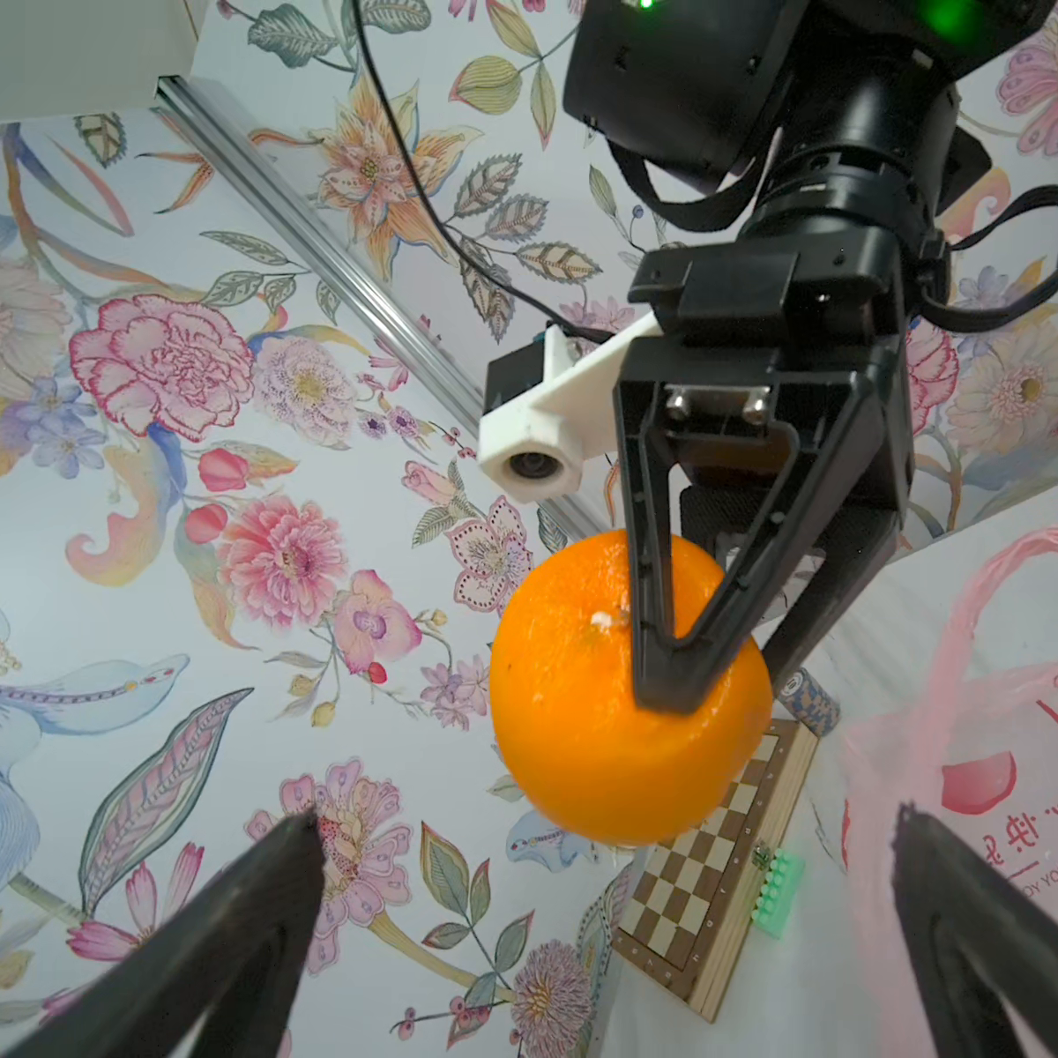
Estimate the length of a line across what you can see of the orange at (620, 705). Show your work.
Actual span ~ 7.0 cm
Edges: (506, 609), (724, 792)
Apparent span = sqrt((724 - 506)**2 + (792 - 609)**2) = 285 px
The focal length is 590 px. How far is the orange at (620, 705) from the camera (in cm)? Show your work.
Depth = focal length * actual span / apparent span = 590 * 7.0 / 285 = 14.5 cm
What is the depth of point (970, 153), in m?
0.185
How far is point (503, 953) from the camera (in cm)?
55.8
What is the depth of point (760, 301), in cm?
13.3
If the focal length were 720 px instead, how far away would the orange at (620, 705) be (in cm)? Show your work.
Depth = focal length * actual span / apparent span = 720 * 7.0 / 285 = 17.7 cm
